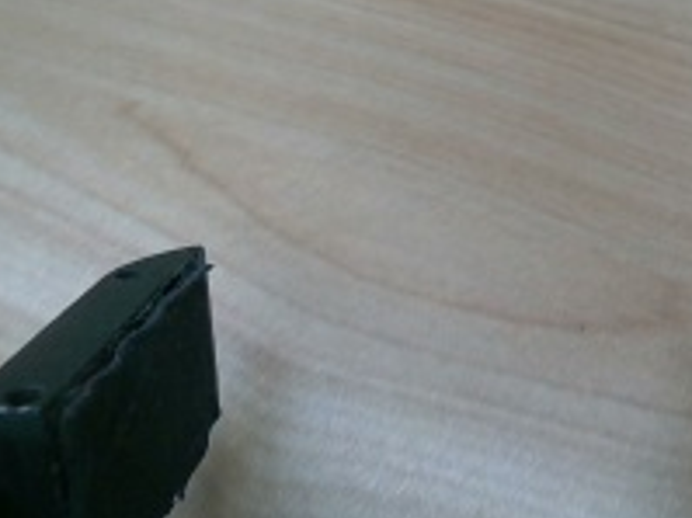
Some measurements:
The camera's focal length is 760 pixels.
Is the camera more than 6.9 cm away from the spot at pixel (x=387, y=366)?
Yes
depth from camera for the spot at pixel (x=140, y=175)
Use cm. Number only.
13
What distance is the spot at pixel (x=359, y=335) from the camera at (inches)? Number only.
4
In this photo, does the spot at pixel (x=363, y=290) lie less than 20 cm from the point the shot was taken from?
Yes
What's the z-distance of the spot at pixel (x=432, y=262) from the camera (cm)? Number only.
12
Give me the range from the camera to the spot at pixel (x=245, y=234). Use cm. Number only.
12
